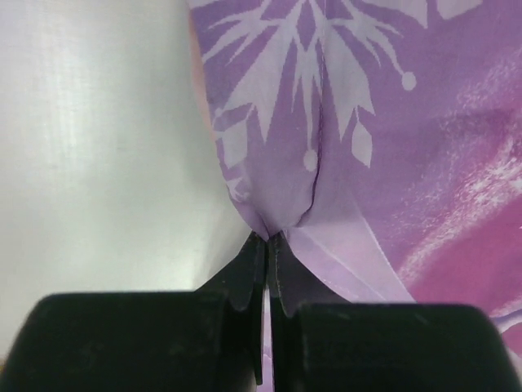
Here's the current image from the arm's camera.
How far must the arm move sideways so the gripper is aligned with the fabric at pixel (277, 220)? Right 0.5 centimetres.
